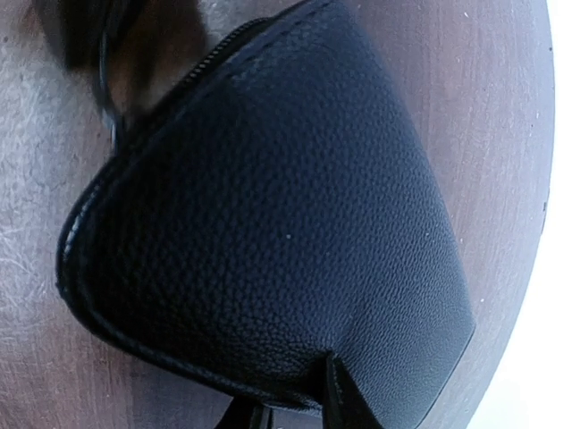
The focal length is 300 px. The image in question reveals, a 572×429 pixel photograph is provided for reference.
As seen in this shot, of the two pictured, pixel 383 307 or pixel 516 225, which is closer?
pixel 383 307

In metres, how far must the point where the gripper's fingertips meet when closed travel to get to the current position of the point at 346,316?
0.03

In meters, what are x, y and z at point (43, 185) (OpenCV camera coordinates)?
(-0.064, -0.007, 0.060)

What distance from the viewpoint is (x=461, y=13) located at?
0.15 m

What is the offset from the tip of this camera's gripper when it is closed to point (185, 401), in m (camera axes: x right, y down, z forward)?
(-0.041, 0.017, 0.002)

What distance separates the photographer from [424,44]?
132mm

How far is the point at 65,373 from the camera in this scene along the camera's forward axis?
2.70 inches

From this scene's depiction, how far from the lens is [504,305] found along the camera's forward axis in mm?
331

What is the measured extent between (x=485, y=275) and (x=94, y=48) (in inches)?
12.50

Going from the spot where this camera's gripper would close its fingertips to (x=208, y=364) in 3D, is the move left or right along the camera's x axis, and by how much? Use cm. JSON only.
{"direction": "left", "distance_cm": 2.4}

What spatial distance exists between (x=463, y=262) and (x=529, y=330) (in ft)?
1.40

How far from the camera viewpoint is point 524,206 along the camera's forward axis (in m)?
0.30

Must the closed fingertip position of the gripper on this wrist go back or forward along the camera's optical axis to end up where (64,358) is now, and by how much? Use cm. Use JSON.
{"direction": "back", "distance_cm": 2.4}

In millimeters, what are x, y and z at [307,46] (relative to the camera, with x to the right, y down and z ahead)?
(5, -54, 88)

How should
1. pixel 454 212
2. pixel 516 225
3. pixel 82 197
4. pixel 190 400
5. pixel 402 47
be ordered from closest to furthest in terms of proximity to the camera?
pixel 82 197 < pixel 190 400 < pixel 402 47 < pixel 454 212 < pixel 516 225

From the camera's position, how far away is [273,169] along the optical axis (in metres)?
0.08

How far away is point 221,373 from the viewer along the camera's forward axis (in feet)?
0.26

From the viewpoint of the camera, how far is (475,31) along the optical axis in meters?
0.17

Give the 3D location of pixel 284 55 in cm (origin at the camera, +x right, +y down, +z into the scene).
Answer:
(-0.2, -4.7, 8.3)

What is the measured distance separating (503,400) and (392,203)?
61.9cm

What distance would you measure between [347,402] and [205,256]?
0.05 meters

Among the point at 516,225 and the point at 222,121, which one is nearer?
the point at 222,121

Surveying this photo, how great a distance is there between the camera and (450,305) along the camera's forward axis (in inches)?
7.47

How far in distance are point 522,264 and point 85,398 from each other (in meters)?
0.50

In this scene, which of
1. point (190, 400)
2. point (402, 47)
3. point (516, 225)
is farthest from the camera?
point (516, 225)

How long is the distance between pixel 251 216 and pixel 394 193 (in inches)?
2.72

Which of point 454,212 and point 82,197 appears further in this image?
point 454,212
